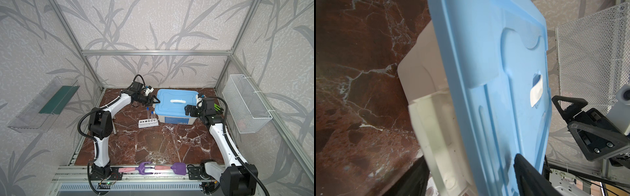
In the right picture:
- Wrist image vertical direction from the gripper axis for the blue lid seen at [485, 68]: Up.
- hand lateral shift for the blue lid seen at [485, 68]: Right 0.9 centimeters.
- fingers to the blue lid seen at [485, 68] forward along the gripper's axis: 0.6 centimeters.
